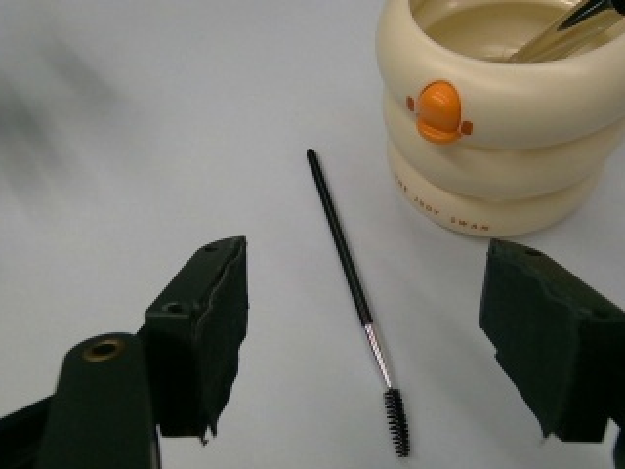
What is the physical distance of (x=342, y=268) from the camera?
21.8 cm

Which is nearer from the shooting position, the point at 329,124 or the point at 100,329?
the point at 100,329

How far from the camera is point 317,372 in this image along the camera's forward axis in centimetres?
19.7

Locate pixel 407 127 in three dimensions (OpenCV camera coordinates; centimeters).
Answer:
(4.0, -4.4, 17.6)

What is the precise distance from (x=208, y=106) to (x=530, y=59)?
215 mm

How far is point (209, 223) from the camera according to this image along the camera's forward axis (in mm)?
254

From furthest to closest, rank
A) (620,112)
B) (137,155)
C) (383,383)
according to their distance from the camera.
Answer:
(137,155) → (383,383) → (620,112)

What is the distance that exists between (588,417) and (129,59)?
1.291 ft

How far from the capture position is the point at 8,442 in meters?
0.062

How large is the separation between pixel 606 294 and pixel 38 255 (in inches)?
12.72

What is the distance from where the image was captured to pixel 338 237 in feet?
0.729

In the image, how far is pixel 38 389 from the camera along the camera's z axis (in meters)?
0.232

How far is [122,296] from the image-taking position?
24.7 cm

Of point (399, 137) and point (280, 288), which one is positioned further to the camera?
point (280, 288)

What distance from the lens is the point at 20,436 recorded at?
62mm

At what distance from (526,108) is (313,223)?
0.127 m

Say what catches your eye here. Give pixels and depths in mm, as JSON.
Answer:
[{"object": "thin black brush", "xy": [356, 298], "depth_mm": 205}, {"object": "cream ringed pot", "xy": [518, 118], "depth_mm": 136}]

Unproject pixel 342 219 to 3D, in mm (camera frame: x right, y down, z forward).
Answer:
(17, -8, 231)
